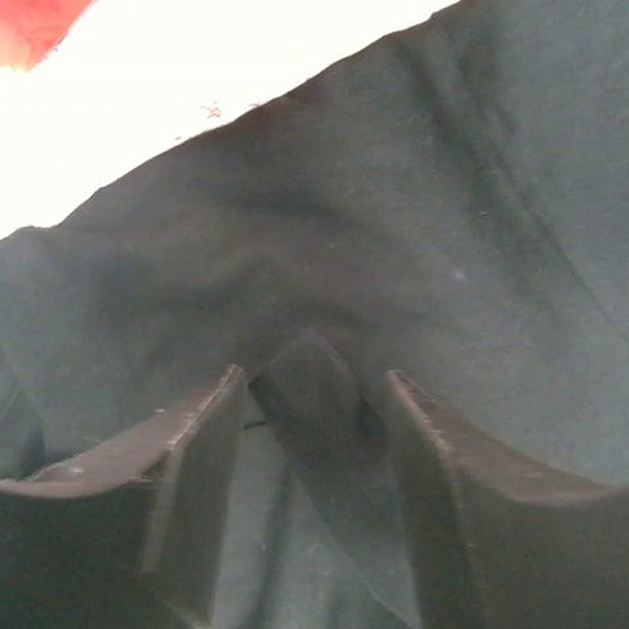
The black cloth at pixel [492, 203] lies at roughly 158 millimetres from the camera.
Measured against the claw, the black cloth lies right.
